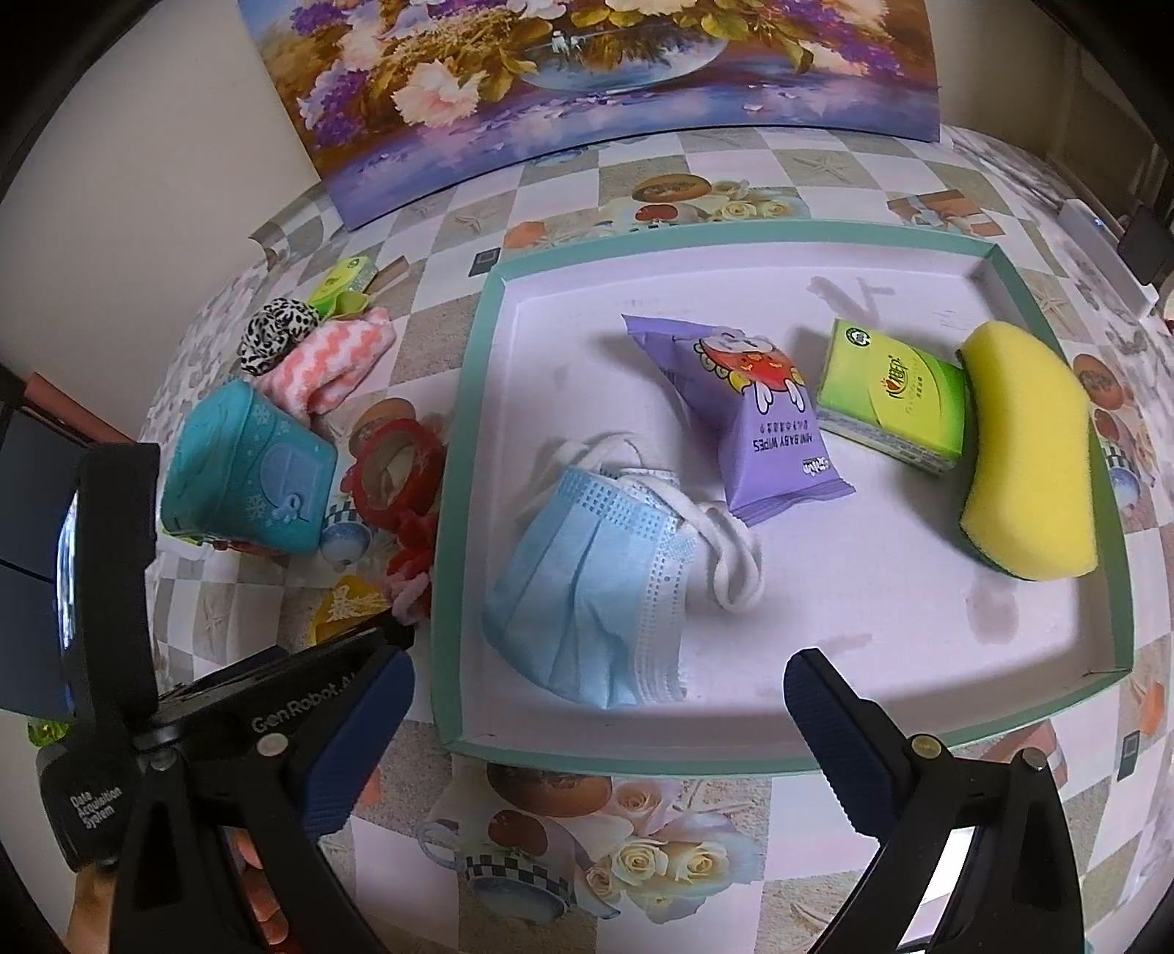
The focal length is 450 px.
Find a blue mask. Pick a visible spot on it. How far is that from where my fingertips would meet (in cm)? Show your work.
Where the fingertips would meet: pixel (598, 641), depth: about 12.9 cm
Blue mask: pixel (585, 610), depth: about 15.0 cm
Ahead = object depth - fingertip depth = 15.0 - 12.9 = 2.1 cm
Right of the fingertips: about -0.4 cm
Down from the fingertips: about -0.5 cm
Distance = sqrt(ahead^2 + right^2 + down^2) = sqrt(2.1^2 + (-0.4)^2 + (-0.5)^2) = 2.2 cm
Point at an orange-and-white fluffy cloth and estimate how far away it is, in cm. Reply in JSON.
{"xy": [328, 365], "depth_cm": 21.2}
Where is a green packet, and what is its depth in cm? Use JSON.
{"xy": [894, 398], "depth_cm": 13.8}
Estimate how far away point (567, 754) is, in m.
0.157
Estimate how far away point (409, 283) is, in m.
0.280
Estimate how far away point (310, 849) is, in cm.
4.0
